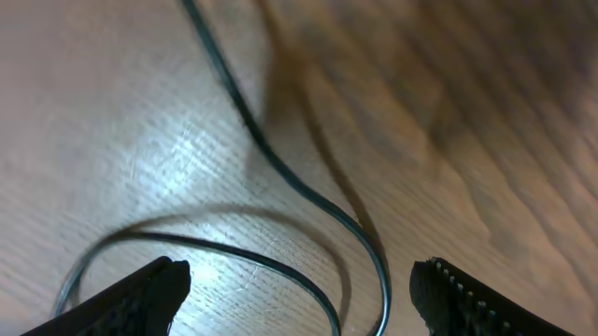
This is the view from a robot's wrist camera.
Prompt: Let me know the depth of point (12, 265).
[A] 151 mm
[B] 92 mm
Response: A

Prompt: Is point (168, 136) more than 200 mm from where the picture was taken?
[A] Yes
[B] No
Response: B

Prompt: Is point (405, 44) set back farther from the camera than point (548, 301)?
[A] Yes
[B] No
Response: B

